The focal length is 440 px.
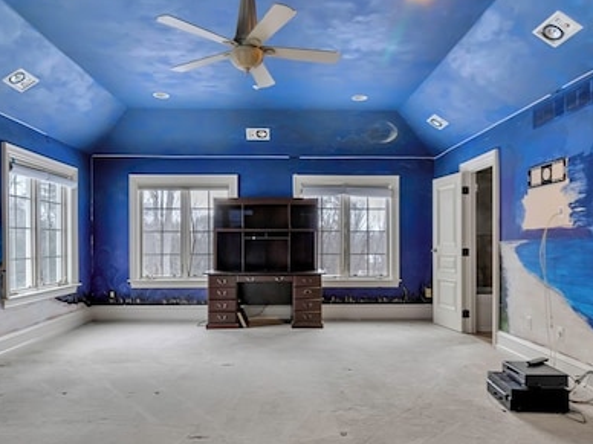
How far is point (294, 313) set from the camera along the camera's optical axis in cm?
617

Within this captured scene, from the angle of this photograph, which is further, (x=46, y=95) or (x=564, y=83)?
(x=46, y=95)

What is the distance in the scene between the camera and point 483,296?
609 centimetres

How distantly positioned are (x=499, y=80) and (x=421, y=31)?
3.13 ft

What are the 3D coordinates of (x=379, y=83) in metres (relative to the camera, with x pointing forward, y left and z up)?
(5.29, -0.96, 1.59)

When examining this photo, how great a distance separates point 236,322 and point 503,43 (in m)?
4.48

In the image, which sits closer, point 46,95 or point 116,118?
point 46,95

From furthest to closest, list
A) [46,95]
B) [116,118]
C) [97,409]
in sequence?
[116,118] → [46,95] → [97,409]

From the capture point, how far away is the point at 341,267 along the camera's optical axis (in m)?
6.98

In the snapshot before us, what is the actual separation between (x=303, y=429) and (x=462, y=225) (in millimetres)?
4092

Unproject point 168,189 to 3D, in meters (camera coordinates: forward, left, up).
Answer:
(6.92, 2.00, 0.48)

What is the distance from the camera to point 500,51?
401 centimetres

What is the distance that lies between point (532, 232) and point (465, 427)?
2.33 metres

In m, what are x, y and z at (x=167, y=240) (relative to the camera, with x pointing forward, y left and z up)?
(6.93, 2.05, -0.31)

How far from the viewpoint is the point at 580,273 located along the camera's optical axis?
11.7ft

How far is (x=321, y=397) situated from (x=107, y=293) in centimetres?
466

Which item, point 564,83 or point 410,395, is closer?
point 410,395

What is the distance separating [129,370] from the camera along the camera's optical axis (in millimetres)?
3948

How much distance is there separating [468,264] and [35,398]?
5062mm

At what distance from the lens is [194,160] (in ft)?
22.7

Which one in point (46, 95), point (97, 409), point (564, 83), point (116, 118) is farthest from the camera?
point (116, 118)

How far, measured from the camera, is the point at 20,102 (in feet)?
15.4

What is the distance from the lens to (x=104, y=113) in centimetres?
590
